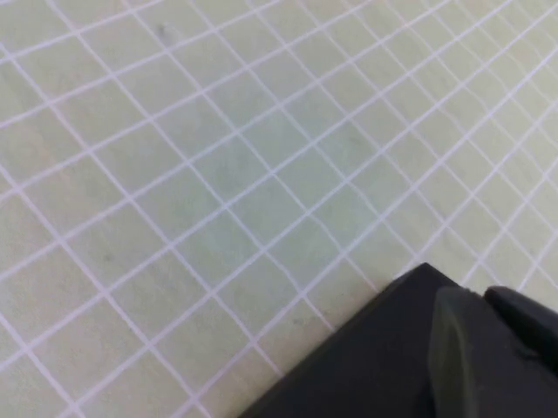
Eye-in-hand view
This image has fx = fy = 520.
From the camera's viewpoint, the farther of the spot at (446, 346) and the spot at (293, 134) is the spot at (293, 134).
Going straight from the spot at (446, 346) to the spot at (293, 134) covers 31cm.
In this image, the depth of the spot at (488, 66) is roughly 53cm.
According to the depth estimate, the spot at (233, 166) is 36cm from the camera.
